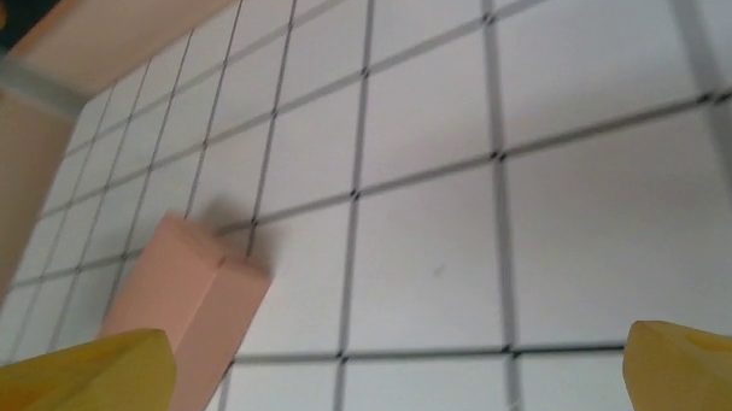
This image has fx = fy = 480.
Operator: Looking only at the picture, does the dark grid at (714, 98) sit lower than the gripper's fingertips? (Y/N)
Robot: N
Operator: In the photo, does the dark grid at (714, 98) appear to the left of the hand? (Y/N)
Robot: N
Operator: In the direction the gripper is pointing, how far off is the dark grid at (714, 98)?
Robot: 13.0 cm
